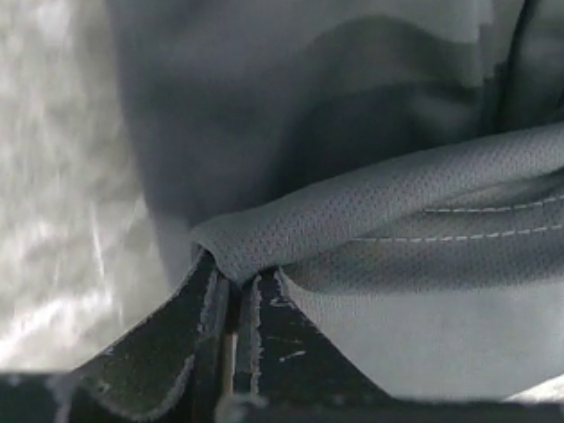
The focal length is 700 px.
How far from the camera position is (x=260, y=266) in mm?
129

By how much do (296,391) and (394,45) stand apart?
0.111 metres

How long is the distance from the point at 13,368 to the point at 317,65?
10.9 centimetres

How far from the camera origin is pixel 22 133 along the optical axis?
15.0cm

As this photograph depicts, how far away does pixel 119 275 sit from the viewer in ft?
0.591

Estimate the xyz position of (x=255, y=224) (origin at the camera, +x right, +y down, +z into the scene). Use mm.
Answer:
(-5, 2, 133)

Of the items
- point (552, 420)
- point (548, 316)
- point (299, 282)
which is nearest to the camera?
point (552, 420)

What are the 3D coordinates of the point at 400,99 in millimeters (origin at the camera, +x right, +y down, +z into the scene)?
(30, -28, 175)

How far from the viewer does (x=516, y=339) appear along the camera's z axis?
0.758 ft

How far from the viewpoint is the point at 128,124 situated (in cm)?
15.7

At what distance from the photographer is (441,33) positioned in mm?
169

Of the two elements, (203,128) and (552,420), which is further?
(203,128)

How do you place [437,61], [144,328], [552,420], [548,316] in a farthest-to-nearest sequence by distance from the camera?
1. [548,316]
2. [437,61]
3. [144,328]
4. [552,420]

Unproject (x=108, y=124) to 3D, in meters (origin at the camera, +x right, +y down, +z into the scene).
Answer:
(-0.039, -0.020, 0.157)

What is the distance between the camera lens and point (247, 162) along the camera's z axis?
0.549ft

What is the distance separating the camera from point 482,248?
0.162 m

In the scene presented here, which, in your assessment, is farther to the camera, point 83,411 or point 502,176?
point 502,176

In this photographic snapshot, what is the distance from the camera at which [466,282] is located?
0.533 feet

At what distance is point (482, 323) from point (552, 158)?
74 mm

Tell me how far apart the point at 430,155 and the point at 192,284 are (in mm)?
63

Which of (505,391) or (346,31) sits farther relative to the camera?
(505,391)

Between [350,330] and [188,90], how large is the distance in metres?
0.081

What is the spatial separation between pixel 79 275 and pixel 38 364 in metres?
0.029
